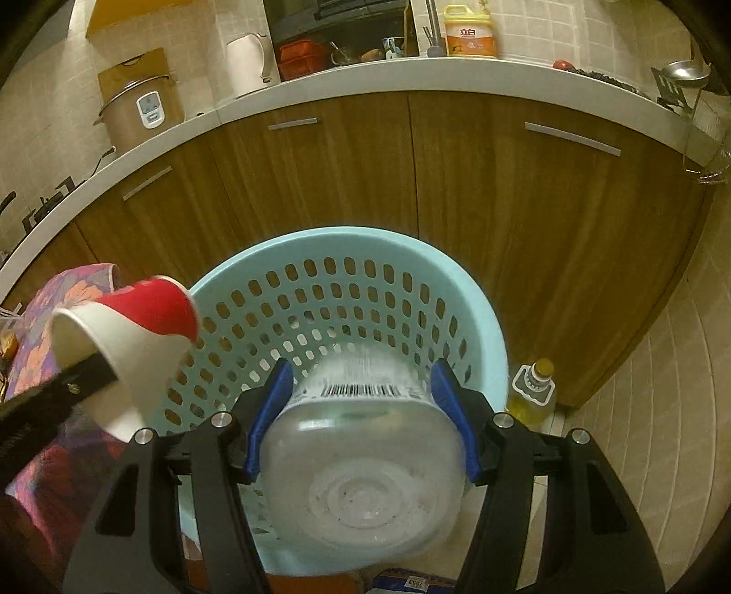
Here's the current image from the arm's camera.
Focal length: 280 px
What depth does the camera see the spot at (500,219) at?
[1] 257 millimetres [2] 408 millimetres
2
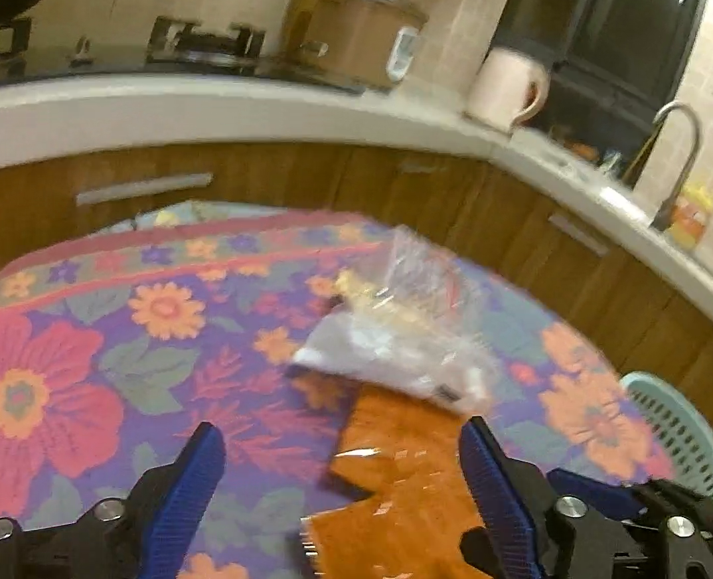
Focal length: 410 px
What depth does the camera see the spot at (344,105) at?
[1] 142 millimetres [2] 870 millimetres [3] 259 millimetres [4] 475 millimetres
4
